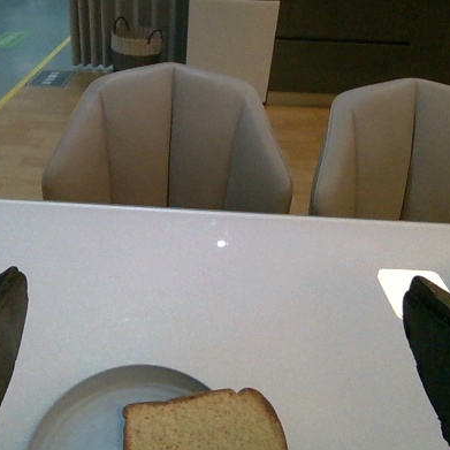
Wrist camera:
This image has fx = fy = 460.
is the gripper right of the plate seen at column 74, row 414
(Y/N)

Y

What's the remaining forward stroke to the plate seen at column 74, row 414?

0.191 meters

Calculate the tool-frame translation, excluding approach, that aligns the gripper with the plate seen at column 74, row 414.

left: 0.100 meters / down: 0.331 meters

